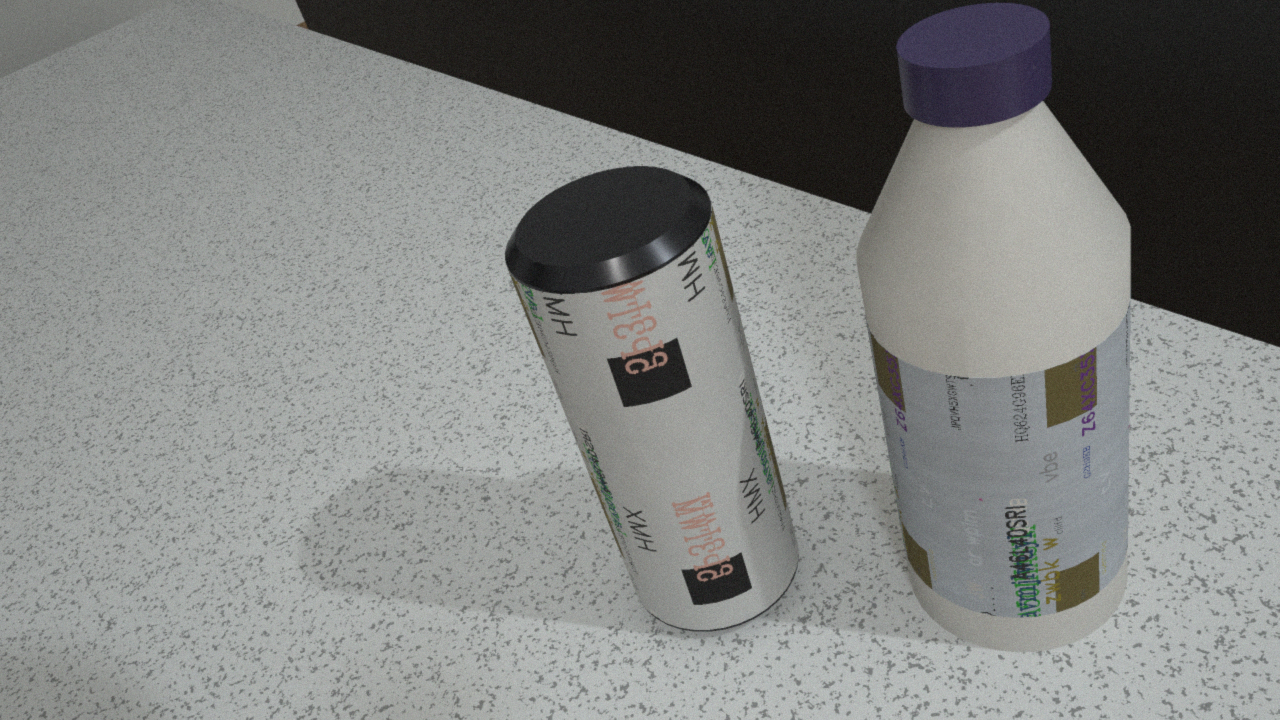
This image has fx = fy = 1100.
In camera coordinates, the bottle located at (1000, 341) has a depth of 23.4 cm.
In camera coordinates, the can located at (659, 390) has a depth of 27.0 cm.
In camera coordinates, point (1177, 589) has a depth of 30.0 cm.
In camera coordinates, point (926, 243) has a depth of 23.5 cm.
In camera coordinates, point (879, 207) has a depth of 25.0 cm.
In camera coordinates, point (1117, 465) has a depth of 26.8 cm.
